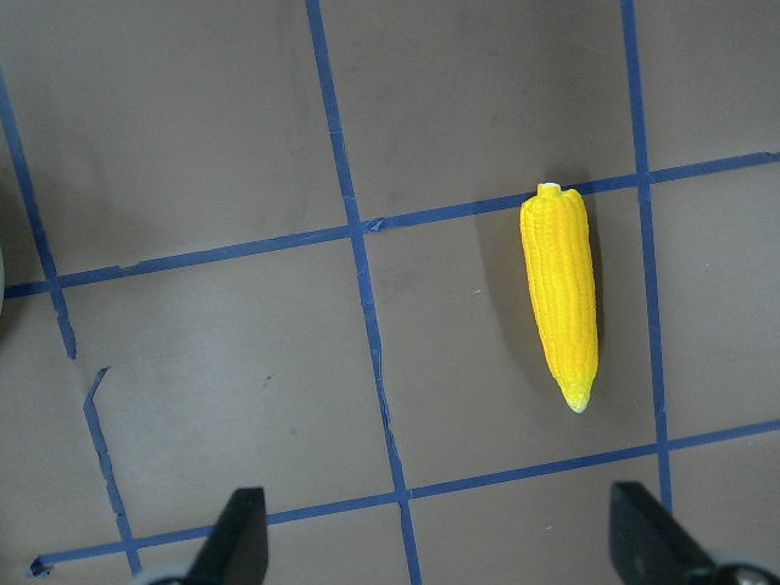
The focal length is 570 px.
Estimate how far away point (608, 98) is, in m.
0.45
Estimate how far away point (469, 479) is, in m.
0.51
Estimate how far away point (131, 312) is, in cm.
46.4
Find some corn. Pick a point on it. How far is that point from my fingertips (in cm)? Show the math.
Where the fingertips would meet: pixel (434, 498), depth ≈ 16.0 cm
Corn: pixel (553, 218), depth ≈ 42.1 cm
Ahead = object depth - fingertip depth = 42.1 - 16.0 = 26.1 cm
Right of the fingertips ≈ 10.8 cm
Down from the fingertips ≈ -11.4 cm
Total distance = √(ahead² + right² + down²) = √(26.1² + 10.8² + (-11.4)²) = 30.5 cm
